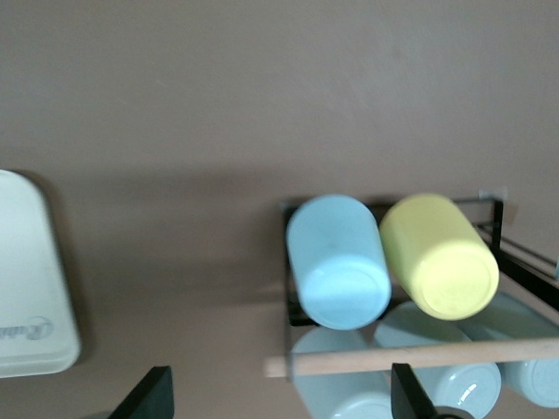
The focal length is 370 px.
Prompt: What's the left-right and up-down distance between where the gripper is pointing and the light blue cup near (x=335, y=247)?
Response: right: 2.7 centimeters; up: 4.7 centimeters

Prompt: How far forward must the end effector still travel before its fingertips draw even with the yellow cup near (x=440, y=260)?
Response: 6.2 centimeters

Prompt: Give the horizontal offset in the image from the fingertips to the yellow cup near (x=440, y=260).
Response: right: 9.1 centimeters

Prompt: tcp to the light blue cup near (x=335, y=247) along the approach axis, how far
Response: 6.6 centimeters

Prompt: Is the yellow cup near (x=440, y=260) higher or lower than the gripper's aim point in the wrist camera, and by what distance?
Response: up: 4.0 centimeters

